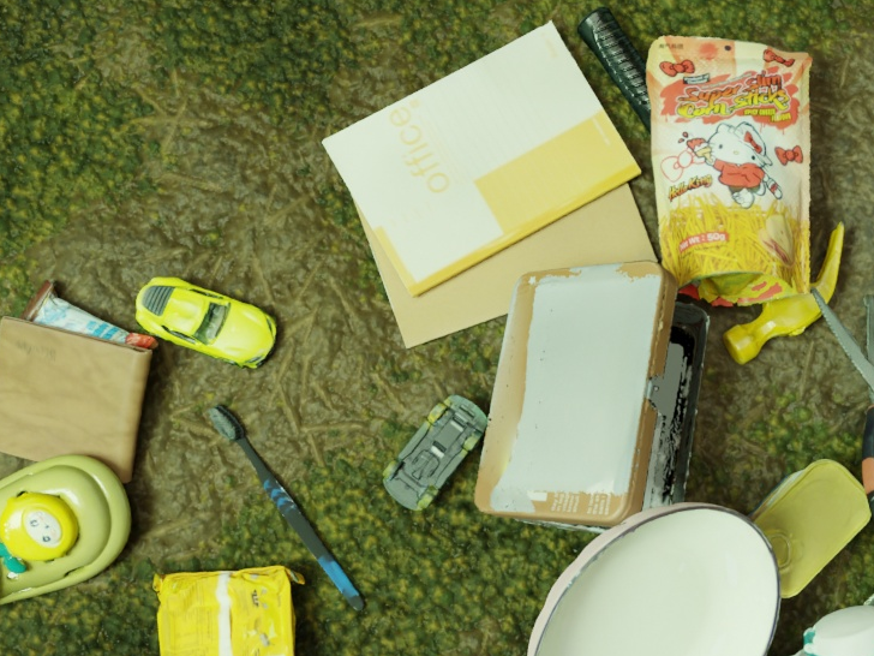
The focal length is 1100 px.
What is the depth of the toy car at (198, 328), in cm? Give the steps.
Endpoints: (136, 296), (274, 346)
True size: about 11.0 cm
Apparent size = sqrt((274 - 136)^2 + (346 - 296)^2) = 147 px
Distance from the camera = focal length * true size / apparent size = 1100 * 11.0 / 147 = 82.3 cm
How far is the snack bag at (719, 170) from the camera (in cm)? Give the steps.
Endpoints: (726, 39), (726, 306)
True size: about 20.0 cm
Apparent size = 306 - 39 = 267 px
Distance from the camera = focal length * true size / apparent size = 1100 * 20.0 / 267 = 82.4 cm
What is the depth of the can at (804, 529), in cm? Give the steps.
Endpoints: (868, 503), (780, 593)
True size: about 9.2 cm
Apparent size = sqrt((868 - 780)^2 + (593 - 503)^2) = 126 px
Distance from the camera = focal length * true size / apparent size = 1100 * 9.2 / 126 = 80.3 cm
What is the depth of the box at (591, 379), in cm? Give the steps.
Endpoints: (599, 264), (599, 531)
True size: about 18.6 cm
Apparent size = 531 - 264 = 267 px
Distance from the camera = focal length * true size / apparent size = 1100 * 18.6 / 267 = 76.6 cm
